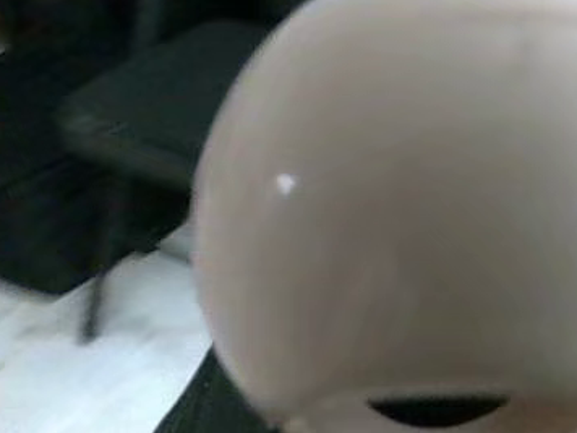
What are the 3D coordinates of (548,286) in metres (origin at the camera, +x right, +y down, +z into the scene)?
(0.024, 0.006, 0.059)

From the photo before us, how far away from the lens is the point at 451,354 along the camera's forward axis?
0.205 ft

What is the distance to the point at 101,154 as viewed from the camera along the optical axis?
82.2 cm

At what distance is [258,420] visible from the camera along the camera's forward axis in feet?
0.221

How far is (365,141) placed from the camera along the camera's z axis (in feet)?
0.191

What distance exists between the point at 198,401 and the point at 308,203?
0.026m

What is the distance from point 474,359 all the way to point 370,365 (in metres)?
0.010

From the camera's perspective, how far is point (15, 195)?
0.982 m

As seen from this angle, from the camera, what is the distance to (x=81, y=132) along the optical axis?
0.828m

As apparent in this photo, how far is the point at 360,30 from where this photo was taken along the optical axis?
0.199 feet

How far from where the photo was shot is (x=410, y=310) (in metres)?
0.061

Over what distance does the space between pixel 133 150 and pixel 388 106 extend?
0.776m

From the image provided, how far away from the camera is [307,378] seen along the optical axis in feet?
0.213

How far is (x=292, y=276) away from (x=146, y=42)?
952mm

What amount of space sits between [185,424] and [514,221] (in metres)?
0.039

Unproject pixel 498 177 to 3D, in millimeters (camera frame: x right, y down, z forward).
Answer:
(18, -3, 56)

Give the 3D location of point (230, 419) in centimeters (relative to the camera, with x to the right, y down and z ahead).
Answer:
(-0.6, 2.1, 6.8)
